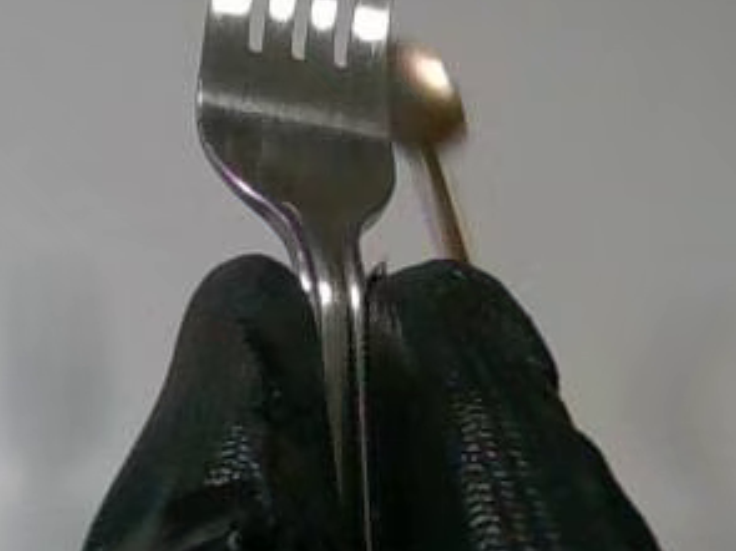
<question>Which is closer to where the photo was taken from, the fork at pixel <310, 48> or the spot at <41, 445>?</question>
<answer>The fork at pixel <310, 48></answer>
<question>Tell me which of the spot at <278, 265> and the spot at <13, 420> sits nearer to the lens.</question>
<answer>The spot at <278, 265></answer>
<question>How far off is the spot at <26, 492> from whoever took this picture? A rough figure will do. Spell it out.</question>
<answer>Twenty-three centimetres</answer>
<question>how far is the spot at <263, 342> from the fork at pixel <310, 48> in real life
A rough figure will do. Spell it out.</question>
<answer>Six centimetres</answer>
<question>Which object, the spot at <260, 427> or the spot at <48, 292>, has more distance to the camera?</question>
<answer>The spot at <48, 292></answer>
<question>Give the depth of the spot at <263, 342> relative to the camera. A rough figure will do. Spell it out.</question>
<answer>Eight centimetres</answer>
